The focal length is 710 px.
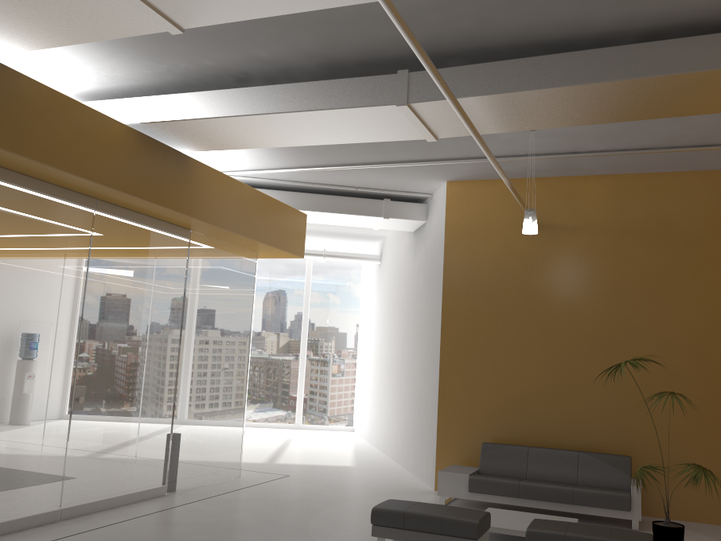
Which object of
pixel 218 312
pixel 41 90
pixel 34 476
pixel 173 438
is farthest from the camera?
pixel 218 312

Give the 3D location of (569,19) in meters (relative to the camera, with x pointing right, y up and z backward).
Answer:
(1.66, 1.99, -5.55)

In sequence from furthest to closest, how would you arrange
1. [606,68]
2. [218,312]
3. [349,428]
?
[349,428] > [218,312] > [606,68]

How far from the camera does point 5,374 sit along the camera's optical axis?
646 centimetres

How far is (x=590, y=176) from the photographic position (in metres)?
9.85

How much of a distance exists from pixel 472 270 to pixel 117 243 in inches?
196

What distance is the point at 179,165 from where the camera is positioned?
8012 mm

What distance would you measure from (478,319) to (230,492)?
13.5 feet

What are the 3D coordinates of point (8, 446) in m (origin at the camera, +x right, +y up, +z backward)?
(-3.22, -1.61, -6.50)

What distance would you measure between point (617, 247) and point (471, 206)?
2132 millimetres

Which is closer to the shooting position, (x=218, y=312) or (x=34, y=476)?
(x=34, y=476)

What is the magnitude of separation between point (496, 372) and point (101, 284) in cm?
540

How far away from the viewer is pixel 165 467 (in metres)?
8.66

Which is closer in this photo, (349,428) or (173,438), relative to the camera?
(173,438)

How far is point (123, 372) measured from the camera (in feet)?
26.0

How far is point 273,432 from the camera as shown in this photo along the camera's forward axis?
54.7 ft

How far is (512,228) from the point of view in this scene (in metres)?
10.1

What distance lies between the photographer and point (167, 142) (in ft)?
25.9

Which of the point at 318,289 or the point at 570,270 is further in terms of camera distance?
the point at 318,289

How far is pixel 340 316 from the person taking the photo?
1825cm

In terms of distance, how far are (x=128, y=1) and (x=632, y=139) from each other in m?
5.93

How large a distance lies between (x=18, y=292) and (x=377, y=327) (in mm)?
9804

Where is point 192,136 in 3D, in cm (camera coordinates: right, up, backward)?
(-182, 145, -763)
